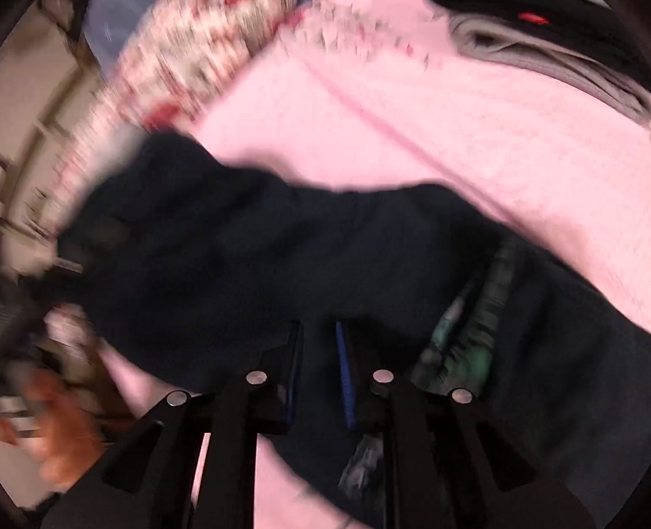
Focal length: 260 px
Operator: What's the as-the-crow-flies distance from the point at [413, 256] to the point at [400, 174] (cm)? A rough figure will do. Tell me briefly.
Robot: The distance of the point at [413, 256] from the point at [400, 174] is about 7 centimeters.
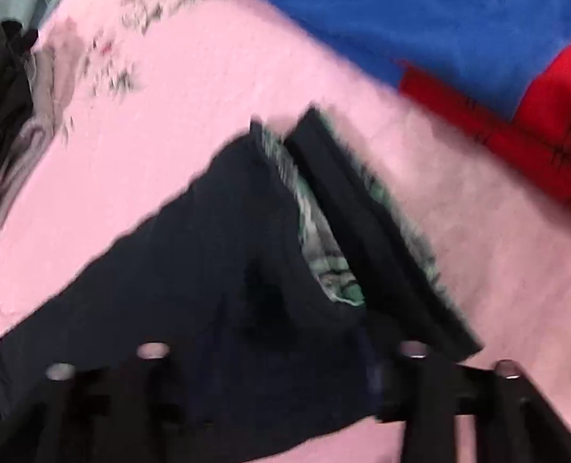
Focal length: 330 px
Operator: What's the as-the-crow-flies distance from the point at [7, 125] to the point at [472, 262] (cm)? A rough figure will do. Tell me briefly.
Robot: The distance of the point at [7, 125] from the point at [472, 262] is about 44 centimeters.
